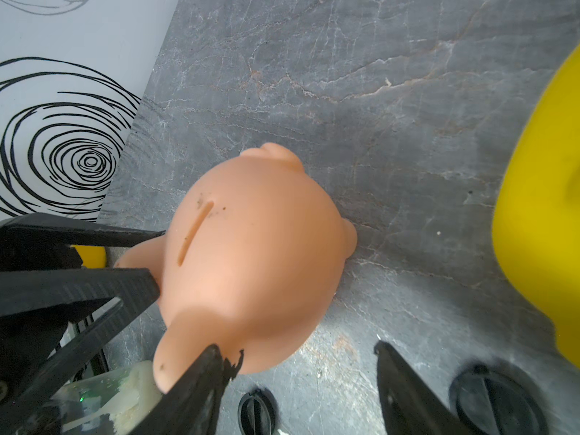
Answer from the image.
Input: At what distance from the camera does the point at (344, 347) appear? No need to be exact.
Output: 7 inches
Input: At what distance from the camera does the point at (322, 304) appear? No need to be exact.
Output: 5 inches
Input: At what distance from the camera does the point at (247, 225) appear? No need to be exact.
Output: 4 inches
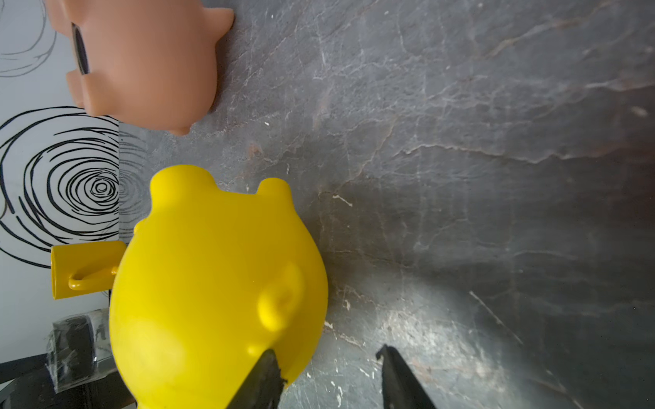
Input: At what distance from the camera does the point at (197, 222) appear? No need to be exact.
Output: 4 inches
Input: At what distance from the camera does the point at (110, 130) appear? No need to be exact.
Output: 22 inches
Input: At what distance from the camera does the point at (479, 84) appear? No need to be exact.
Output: 4 inches
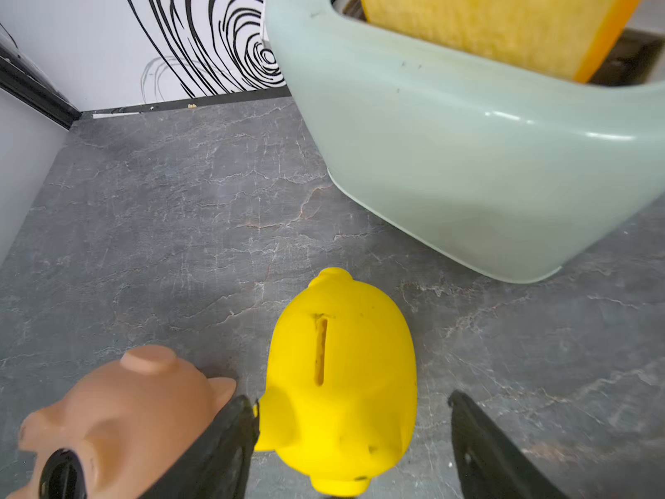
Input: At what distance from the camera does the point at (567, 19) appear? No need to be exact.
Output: 3 inches
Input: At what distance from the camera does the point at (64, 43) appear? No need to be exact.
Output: 17 inches
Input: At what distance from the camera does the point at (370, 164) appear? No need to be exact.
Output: 7 inches
